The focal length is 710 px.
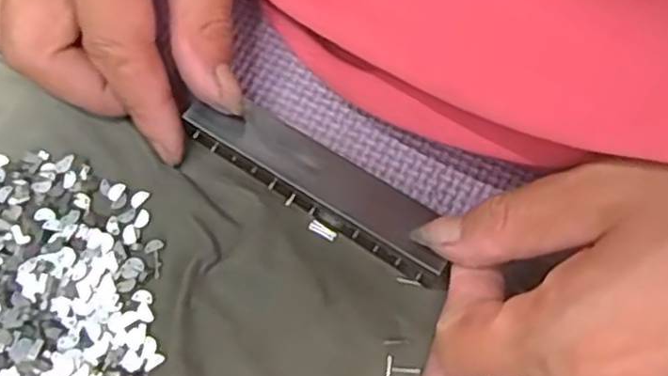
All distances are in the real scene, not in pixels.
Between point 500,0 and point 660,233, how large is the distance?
0.259ft

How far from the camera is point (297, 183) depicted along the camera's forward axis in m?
0.227

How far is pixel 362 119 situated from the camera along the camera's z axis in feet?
0.824

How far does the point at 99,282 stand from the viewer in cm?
22.3

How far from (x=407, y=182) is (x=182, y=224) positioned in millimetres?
77

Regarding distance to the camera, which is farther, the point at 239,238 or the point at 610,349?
the point at 239,238

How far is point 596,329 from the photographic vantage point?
158 mm

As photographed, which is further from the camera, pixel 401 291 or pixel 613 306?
pixel 401 291

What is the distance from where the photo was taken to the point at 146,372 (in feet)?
0.702

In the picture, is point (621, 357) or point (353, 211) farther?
point (353, 211)

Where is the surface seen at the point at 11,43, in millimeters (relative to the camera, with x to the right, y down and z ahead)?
(-97, -43, 211)

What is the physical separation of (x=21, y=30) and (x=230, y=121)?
0.068 m

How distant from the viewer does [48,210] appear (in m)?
0.230

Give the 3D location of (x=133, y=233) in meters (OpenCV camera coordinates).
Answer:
(-0.066, 0.015, 0.230)

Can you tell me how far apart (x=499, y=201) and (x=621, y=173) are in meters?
0.034

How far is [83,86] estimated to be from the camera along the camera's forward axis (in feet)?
0.737

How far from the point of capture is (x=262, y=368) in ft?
0.709

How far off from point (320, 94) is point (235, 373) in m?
0.102

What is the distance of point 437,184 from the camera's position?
243 mm

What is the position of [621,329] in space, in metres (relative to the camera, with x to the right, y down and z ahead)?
(0.063, 0.031, 0.157)

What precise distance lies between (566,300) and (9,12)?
176mm
